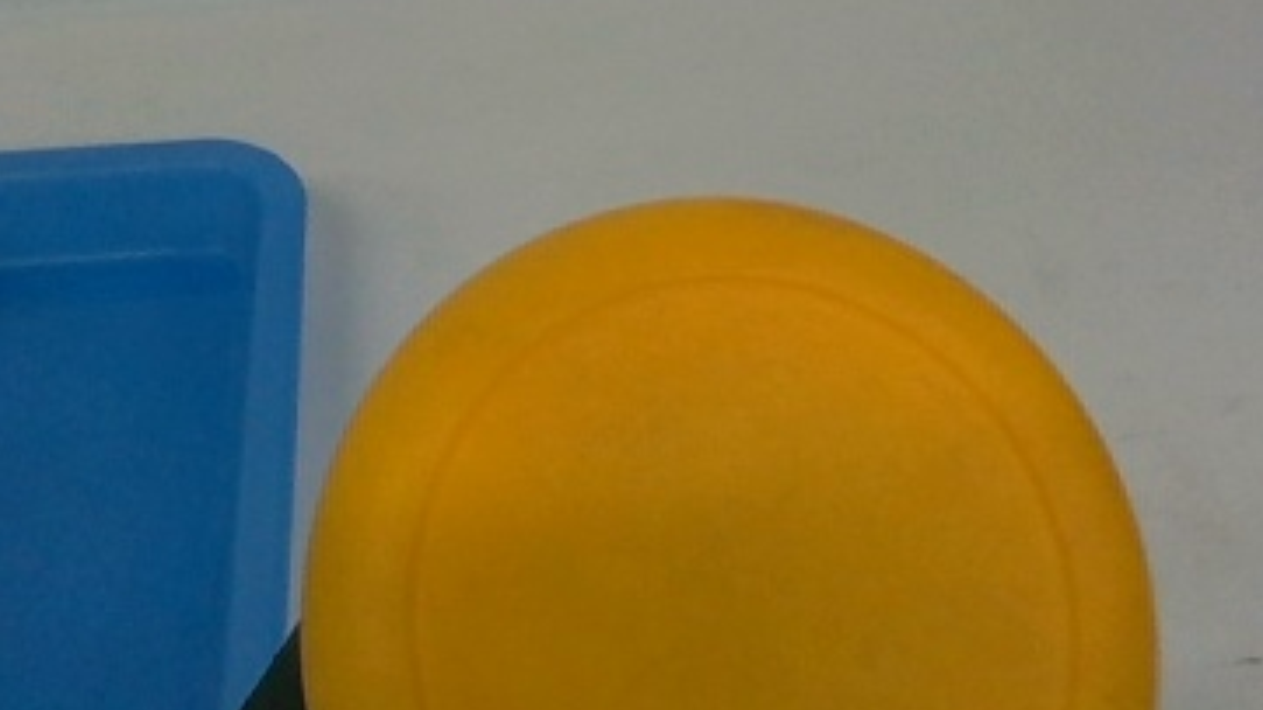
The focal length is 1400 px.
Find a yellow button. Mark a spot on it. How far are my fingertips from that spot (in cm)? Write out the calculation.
Where the fingertips would meet: pixel (646, 500), depth: about 10.1 cm
Yellow button: pixel (732, 641), depth: about 6.4 cm
Ahead = object depth - fingertip depth = 6.4 - 10.1 = -3.7 cm
Right of the fingertips: about 0.1 cm
Down from the fingertips: about -0.2 cm
Distance = sqrt(ahead^2 + right^2 + down^2) = sqrt((-3.7)^2 + 0.1^2 + (-0.2)^2) = 3.7 cm
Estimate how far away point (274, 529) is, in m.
0.340
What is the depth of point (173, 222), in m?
0.453
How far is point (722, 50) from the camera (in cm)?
55.3
